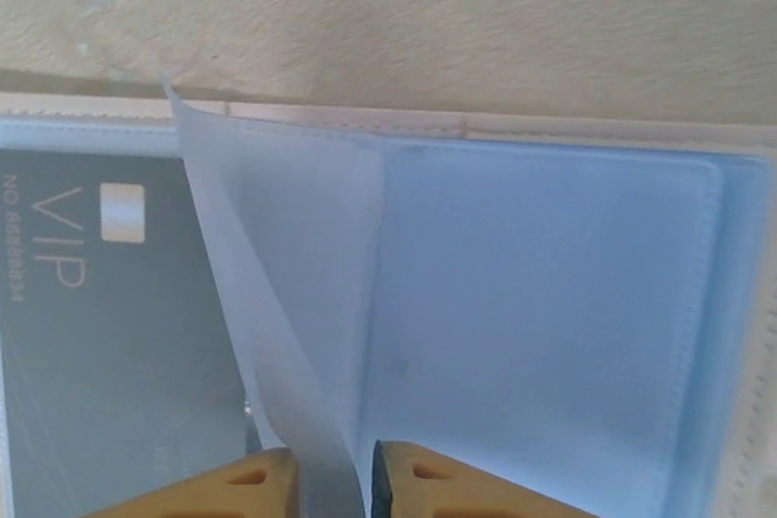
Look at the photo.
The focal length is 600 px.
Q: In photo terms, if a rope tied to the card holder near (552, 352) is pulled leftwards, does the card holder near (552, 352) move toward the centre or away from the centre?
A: Toward the centre.
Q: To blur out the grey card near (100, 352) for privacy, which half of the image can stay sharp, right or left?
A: Right.
